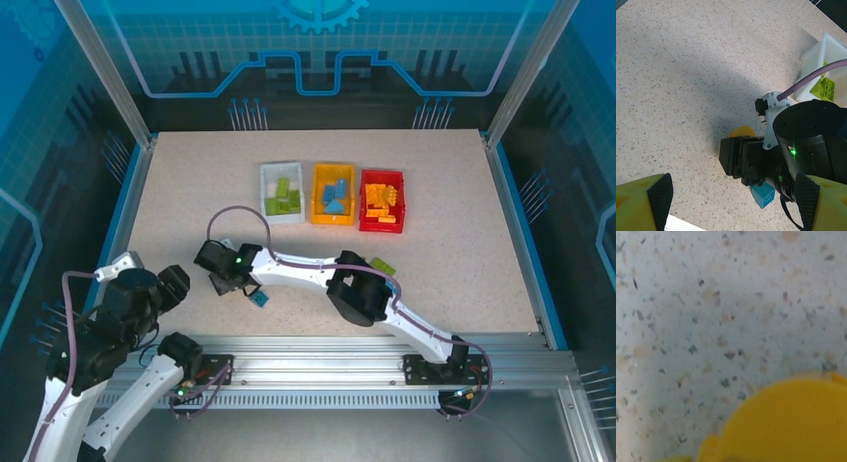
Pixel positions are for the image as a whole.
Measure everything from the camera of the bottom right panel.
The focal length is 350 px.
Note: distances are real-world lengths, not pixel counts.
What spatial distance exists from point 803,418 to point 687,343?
5.1 cm

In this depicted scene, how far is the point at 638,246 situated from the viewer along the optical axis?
0.111 m

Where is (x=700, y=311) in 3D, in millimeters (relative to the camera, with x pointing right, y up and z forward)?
(-9, 10, 106)

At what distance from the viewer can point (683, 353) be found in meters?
0.107

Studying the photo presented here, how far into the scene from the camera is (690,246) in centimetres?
10.7

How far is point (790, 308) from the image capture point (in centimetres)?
9.9

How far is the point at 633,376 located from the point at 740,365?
0.112 feet

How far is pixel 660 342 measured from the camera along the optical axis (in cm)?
10.9

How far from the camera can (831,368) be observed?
0.095m

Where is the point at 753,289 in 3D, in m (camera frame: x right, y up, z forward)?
(0.007, 0.017, 0.102)

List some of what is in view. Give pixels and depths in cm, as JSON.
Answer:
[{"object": "rounded orange-yellow lego", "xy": [805, 438], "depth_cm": 6.6}]

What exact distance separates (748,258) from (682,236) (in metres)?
0.022

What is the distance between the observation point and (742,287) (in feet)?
0.336

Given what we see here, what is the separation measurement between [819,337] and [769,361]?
0.016 m

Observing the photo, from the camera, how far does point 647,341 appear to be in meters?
0.110
